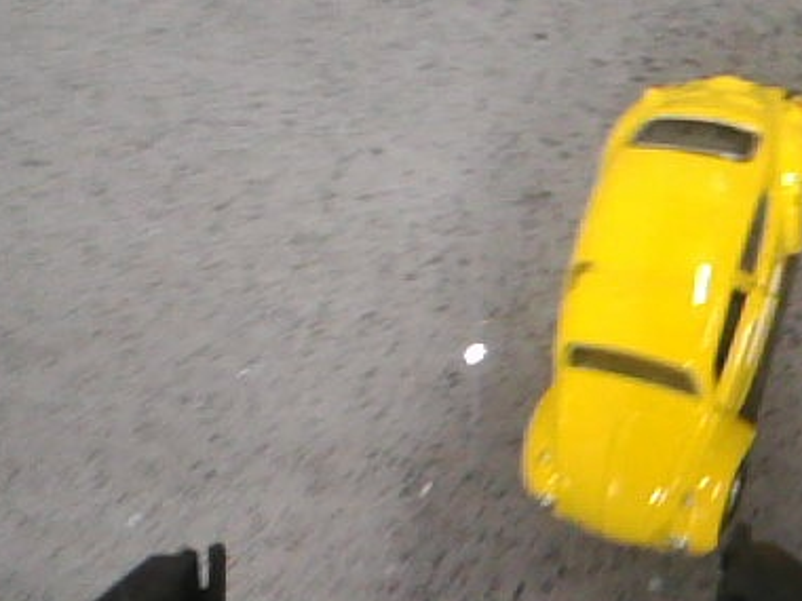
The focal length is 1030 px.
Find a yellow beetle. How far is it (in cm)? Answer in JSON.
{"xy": [640, 437], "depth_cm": 21.7}
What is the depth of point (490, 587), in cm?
25.8
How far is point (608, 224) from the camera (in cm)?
21.5
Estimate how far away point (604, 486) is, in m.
0.223
